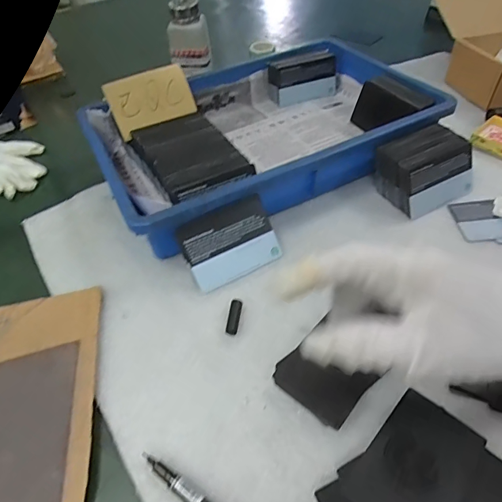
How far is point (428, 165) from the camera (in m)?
0.390
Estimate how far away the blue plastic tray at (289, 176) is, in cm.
48.0
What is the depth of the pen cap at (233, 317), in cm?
33.3
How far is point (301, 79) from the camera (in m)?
0.550
